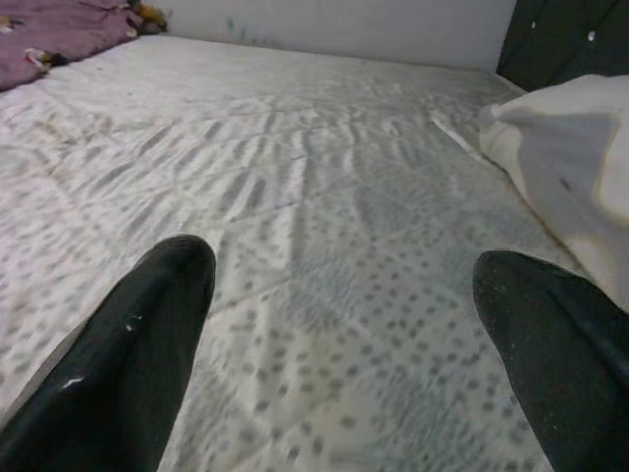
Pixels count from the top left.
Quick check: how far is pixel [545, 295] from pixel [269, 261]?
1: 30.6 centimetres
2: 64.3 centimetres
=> 1
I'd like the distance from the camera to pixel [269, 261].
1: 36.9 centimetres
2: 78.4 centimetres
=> 1
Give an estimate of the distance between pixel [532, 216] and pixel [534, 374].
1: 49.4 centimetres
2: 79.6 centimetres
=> 1
